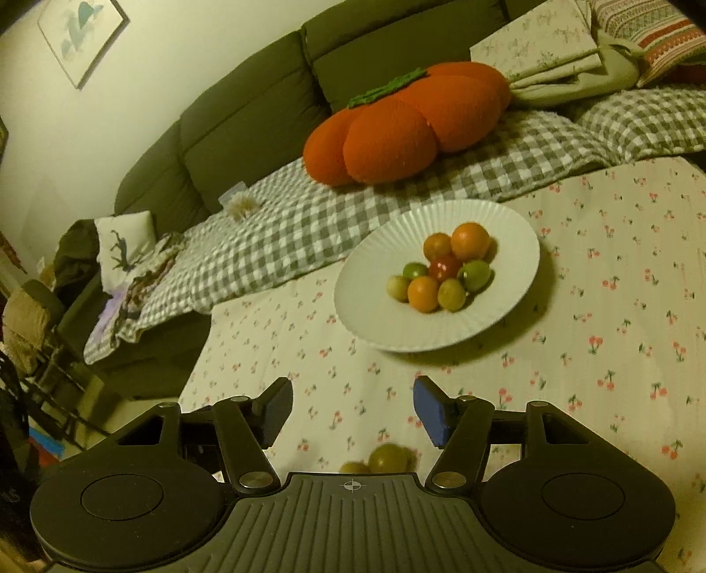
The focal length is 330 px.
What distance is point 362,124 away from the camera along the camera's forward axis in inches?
15.53

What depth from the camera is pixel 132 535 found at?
0.112 feet

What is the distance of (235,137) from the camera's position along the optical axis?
907 mm

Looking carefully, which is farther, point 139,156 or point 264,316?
point 139,156

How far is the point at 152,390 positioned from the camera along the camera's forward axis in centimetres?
104.2

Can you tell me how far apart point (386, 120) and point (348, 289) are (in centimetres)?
22.6

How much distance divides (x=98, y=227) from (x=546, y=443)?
5.282 feet

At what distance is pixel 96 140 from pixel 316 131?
4.855ft

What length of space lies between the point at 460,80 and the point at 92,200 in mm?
1929

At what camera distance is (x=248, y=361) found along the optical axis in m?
0.421

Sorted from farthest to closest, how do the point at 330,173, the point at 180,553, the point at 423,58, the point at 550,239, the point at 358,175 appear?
the point at 423,58, the point at 330,173, the point at 358,175, the point at 550,239, the point at 180,553

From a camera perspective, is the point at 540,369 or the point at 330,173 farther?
the point at 330,173

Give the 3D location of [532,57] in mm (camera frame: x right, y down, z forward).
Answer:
(311, -431, 389)

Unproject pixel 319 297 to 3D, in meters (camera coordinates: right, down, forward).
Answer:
(-0.047, -0.010, 0.442)

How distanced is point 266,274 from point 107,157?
4.773ft

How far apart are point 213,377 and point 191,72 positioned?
3.902ft

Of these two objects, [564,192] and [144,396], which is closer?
[564,192]

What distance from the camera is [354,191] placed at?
0.469 metres

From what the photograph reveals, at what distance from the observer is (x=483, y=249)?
29.1cm

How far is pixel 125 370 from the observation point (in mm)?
980

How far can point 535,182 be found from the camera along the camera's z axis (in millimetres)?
334

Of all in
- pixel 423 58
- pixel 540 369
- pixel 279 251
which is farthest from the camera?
pixel 423 58

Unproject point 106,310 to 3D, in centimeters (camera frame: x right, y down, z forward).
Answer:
(-97.1, 2.1, 102.4)
